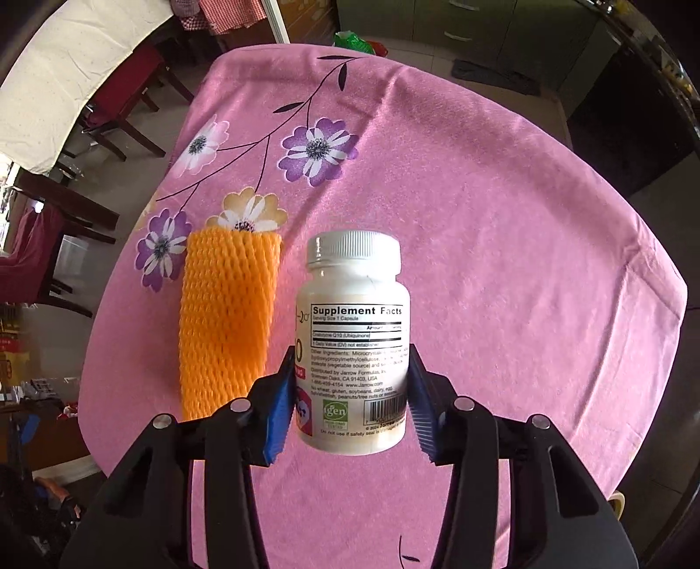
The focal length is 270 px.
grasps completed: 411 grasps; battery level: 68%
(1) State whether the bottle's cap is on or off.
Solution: On
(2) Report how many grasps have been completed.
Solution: 411 grasps have been completed.
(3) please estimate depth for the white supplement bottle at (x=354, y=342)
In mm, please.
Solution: roughly 76 mm
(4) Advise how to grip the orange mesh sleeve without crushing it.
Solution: Pinch it gently
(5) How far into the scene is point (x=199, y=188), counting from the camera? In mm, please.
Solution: roughly 183 mm
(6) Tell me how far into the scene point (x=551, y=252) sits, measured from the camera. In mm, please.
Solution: roughly 149 mm
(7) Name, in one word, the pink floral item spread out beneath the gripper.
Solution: Tablecloth
